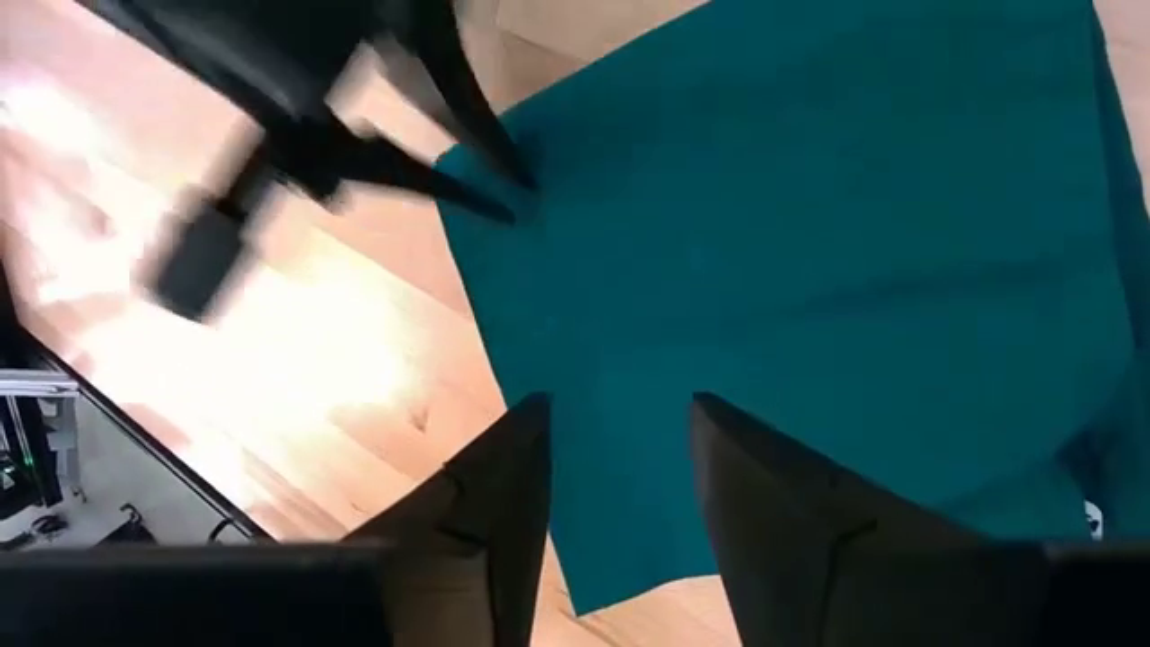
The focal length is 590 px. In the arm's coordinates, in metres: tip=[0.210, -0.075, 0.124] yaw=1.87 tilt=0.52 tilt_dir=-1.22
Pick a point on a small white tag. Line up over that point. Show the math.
Small white tag: at (1091, 518)
Going straight down, the gripper lands at: (779, 251)
Offset right in the image ≈ 0.115 m
Offset up in the image ≈ -0.081 m
Image right, in the arm's axes = (cos(yaw), sin(yaw)) = (cos(1.87), sin(1.87)) = (-0.295, 0.956)
Image up, in the arm's axes = (-sin(yaw), cos(yaw)) = (-0.956, -0.295)
Move = offset right * image right + offset up * image up = 0.115 * (-0.295, 0.956) + (-0.081) * (-0.956, -0.295) = (0.044, 0.134) m
New position = tip + move = (0.210, -0.075) + (0.044, 0.134) = (0.254, 0.059) m
Distance to move = sqrt(0.044^2 + 0.134^2) = 0.141 m
Lined up before moving (within 0.02 m)? 0.141 >= 0.02, so no
